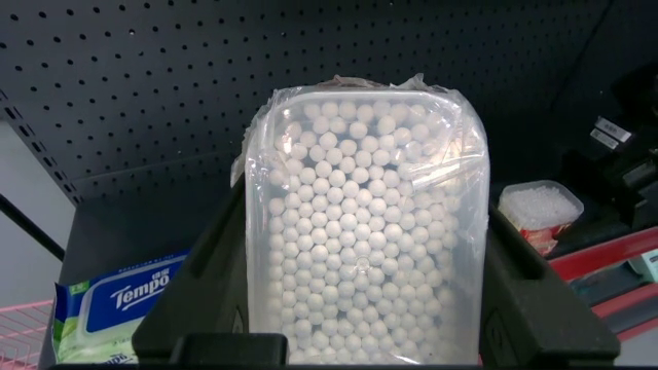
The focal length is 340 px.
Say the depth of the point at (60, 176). 47.7 cm
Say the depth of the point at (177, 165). 51.2 cm
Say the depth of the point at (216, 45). 41.8 cm
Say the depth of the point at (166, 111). 45.3 cm
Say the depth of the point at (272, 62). 45.4 cm
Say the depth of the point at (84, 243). 44.5 cm
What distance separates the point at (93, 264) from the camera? 42.1 cm
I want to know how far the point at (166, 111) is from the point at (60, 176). 18.4 cm
